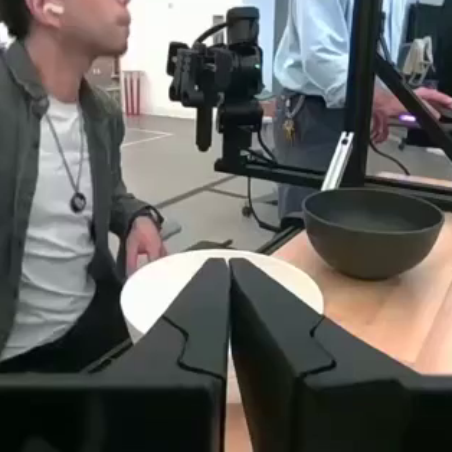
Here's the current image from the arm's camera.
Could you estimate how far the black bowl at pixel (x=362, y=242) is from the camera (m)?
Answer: 0.471
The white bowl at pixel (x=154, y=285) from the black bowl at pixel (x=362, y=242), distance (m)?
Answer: 0.221
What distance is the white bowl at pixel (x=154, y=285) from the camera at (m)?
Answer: 0.389
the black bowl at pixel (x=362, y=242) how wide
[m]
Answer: 0.128
